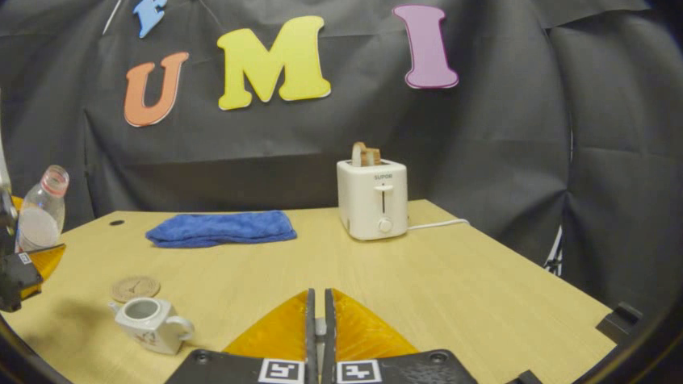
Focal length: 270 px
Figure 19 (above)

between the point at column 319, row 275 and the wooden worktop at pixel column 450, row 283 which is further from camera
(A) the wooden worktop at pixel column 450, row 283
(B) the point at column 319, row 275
B
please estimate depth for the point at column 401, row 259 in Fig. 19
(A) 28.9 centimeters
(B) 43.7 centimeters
B
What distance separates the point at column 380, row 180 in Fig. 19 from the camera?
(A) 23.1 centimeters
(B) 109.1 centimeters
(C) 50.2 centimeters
C
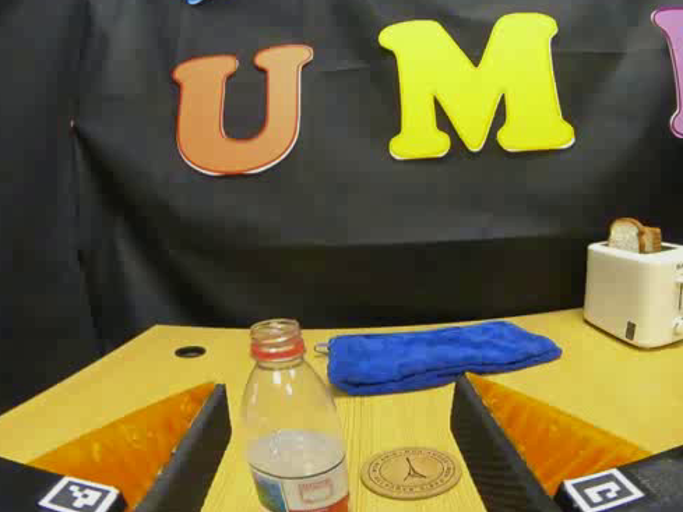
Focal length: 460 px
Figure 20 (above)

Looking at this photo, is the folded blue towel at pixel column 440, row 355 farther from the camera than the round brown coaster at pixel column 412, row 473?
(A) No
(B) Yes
B
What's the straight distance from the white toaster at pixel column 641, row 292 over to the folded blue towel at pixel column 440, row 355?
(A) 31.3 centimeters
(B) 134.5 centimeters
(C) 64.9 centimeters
A
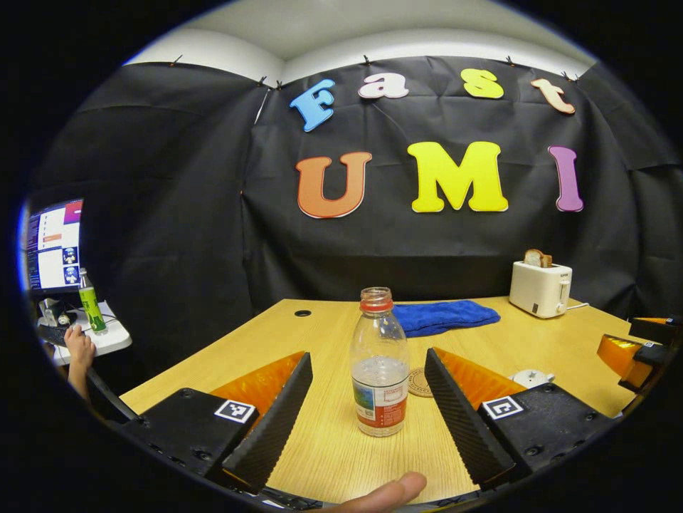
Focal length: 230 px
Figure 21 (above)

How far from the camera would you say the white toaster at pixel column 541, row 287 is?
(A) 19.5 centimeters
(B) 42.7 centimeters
B
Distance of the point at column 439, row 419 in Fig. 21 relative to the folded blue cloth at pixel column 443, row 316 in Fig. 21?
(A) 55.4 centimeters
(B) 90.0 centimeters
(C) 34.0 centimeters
C
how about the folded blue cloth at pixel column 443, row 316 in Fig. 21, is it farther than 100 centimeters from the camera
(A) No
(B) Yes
A
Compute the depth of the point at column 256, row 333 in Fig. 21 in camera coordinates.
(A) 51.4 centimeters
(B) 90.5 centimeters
A
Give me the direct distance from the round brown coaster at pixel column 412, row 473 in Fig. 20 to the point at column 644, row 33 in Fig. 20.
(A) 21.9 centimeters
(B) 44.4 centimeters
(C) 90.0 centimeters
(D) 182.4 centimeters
C
